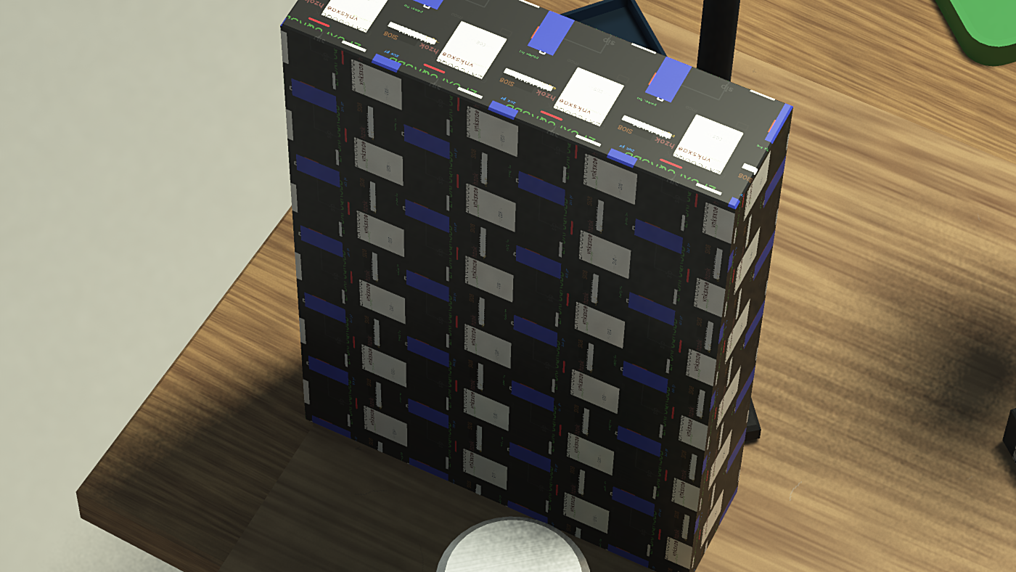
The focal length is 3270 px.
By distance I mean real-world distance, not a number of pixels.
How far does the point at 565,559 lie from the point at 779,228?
1.008 feet

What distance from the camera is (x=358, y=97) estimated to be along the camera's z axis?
1.32 m

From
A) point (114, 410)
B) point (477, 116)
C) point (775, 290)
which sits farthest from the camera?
point (114, 410)

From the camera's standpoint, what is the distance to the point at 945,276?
5.276 feet

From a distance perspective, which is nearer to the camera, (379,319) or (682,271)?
(682,271)

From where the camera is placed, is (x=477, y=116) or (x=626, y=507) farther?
(x=626, y=507)

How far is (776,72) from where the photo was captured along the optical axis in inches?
66.07

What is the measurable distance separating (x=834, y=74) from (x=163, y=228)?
994mm

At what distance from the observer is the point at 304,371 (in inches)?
59.81

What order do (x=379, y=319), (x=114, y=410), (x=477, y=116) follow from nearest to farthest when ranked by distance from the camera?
(x=477, y=116), (x=379, y=319), (x=114, y=410)

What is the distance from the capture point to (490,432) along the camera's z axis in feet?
4.87

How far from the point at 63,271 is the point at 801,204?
1039 millimetres

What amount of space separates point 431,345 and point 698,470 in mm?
131

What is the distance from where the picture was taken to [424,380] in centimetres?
147.4

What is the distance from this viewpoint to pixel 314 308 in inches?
57.90

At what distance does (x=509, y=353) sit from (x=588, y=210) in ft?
0.43

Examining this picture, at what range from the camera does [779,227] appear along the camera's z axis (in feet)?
5.33

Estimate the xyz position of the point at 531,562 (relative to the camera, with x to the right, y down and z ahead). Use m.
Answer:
(0.010, 0.116, 1.374)

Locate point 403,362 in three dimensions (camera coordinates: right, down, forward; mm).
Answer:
(-47, 34, 1471)

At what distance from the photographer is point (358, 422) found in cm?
153.3

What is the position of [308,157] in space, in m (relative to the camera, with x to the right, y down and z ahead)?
(-0.084, -0.054, 1.376)

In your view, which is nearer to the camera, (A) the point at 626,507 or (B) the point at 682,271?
(B) the point at 682,271

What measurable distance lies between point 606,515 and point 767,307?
16.2cm
